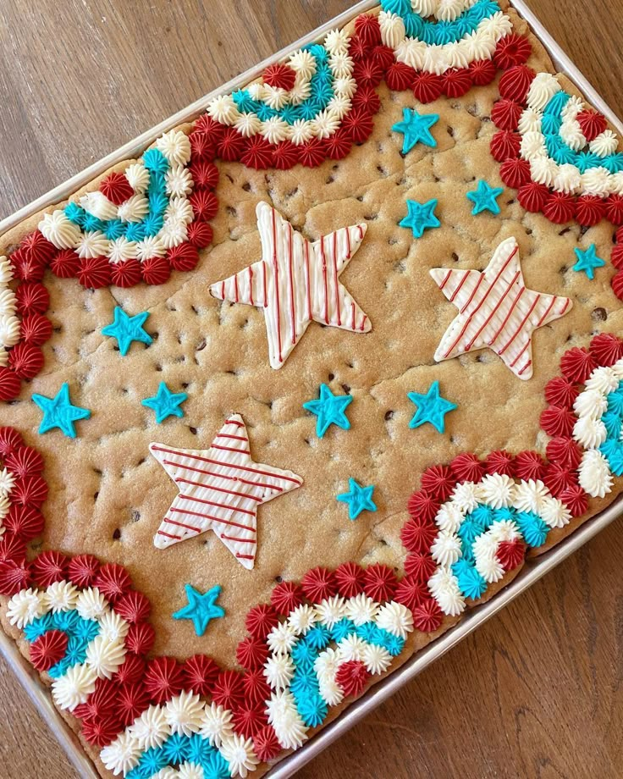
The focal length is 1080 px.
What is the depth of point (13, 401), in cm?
61.6
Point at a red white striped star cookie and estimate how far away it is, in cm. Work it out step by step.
Location: (296, 282)
Edges: (218, 299), (364, 234)
Size in pixels = √((364 - 218)² + (299 - 234)²) = 160 px
Physical size ≈ 9.3 cm
Depth = focal length · physical size / size in pixels = 1080 · 9.3 / 160 = 62.8 cm
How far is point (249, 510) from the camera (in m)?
0.61
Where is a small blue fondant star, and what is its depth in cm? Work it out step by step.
Location: (60, 411)
Edges: (32, 396), (87, 418)
Size in pixels = √((87 - 32)² + (418 - 396)²) = 59 px
Physical size ≈ 3.4 cm
Depth = focal length · physical size / size in pixels = 1080 · 3.4 / 59 = 62.2 cm
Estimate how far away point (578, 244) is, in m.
0.65
